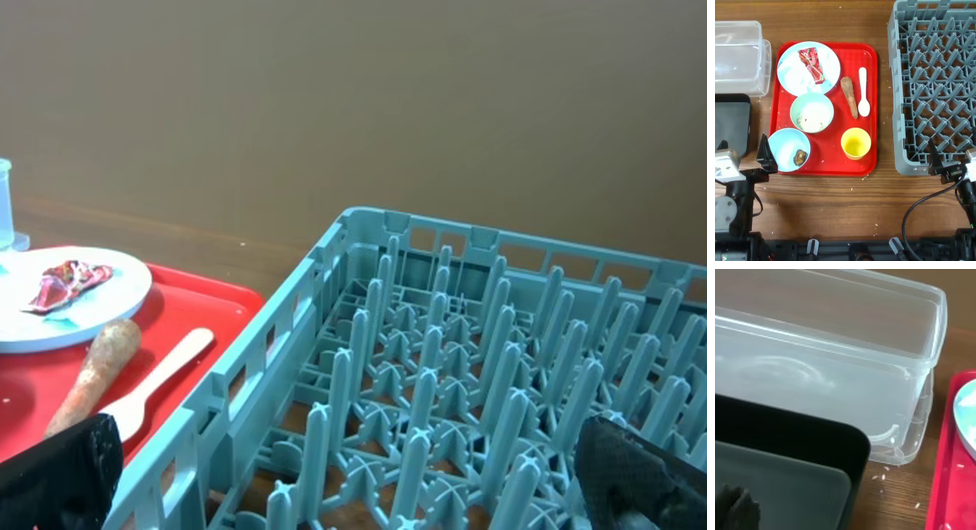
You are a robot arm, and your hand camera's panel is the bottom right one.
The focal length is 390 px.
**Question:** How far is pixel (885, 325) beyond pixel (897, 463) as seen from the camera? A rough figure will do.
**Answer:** 12cm.

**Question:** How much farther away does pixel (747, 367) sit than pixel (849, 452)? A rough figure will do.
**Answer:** 8cm.

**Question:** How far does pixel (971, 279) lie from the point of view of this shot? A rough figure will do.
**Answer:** 55cm.

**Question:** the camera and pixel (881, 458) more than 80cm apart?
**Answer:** Nope.

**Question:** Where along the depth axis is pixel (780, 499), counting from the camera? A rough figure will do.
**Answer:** 31cm.

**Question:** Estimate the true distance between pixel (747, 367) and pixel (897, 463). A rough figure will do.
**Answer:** 17cm.

